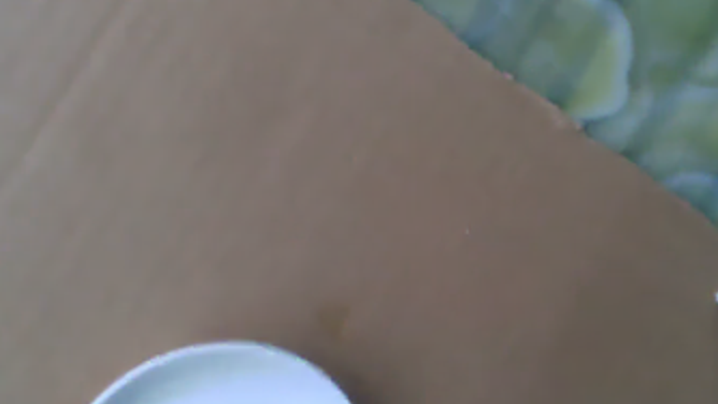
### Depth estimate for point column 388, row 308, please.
13.1 inches

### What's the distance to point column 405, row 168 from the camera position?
12.9 inches

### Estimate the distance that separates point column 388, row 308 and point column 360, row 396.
1.3 inches

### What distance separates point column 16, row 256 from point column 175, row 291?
1.9 inches

